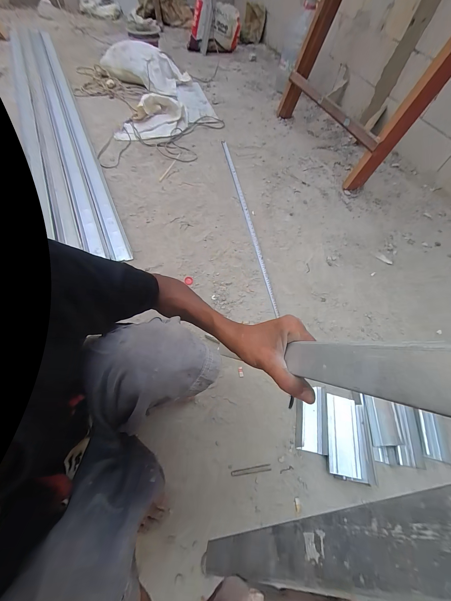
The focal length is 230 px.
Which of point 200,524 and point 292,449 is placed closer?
point 200,524

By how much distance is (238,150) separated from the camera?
134.4 centimetres

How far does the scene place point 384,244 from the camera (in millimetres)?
1027

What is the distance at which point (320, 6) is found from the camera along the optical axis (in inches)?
44.69

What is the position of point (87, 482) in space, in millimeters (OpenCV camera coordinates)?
(-189, 250, 314)

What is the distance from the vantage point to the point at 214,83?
5.856 ft

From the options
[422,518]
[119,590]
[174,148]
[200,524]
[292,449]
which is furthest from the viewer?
[174,148]

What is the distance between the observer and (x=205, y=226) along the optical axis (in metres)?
1.004

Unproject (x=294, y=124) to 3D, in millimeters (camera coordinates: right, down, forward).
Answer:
(460, -1172, 1524)

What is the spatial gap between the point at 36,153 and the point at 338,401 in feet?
5.589

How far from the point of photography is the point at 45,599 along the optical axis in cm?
18.3

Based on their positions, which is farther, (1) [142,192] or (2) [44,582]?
(1) [142,192]

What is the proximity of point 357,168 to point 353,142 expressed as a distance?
49.3 centimetres

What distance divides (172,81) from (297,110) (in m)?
0.921

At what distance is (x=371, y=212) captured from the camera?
45.25 inches

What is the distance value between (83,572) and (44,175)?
1.423 meters

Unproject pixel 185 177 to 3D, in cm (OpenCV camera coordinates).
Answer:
(-20.3, -62.9, 117.2)

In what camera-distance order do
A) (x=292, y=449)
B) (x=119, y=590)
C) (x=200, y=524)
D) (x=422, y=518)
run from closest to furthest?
(x=422, y=518) → (x=119, y=590) → (x=200, y=524) → (x=292, y=449)

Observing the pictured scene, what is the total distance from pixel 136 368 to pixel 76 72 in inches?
97.93

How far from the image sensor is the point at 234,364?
725mm

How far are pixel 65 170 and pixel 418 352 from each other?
149.8 centimetres

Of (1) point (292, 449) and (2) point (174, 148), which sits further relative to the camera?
(2) point (174, 148)

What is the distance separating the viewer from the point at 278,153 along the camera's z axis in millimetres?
1347
